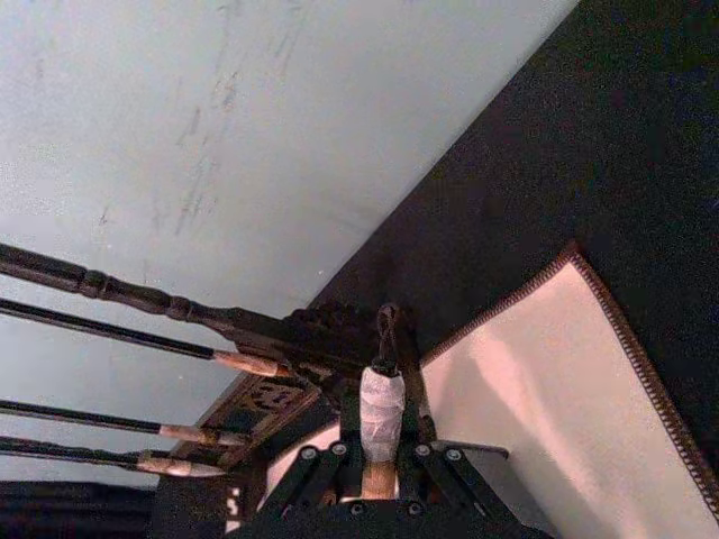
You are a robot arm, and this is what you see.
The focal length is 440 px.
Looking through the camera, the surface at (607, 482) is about 18 cm away.
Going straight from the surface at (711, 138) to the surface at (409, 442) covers 18 cm.
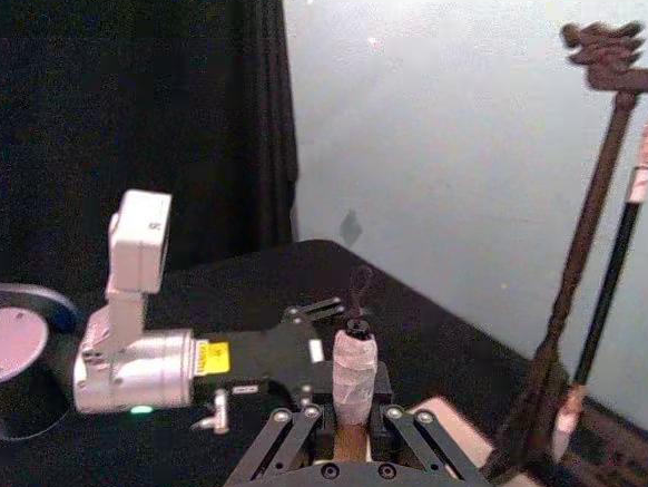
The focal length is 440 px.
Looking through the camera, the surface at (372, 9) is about 64 cm away.
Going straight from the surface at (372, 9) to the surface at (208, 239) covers 54 cm.
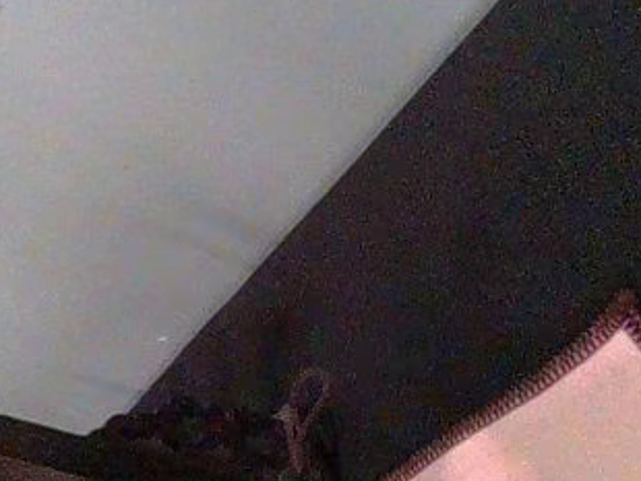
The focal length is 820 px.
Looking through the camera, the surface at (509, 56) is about 32 cm away.
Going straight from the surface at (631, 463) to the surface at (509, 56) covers 16 cm.
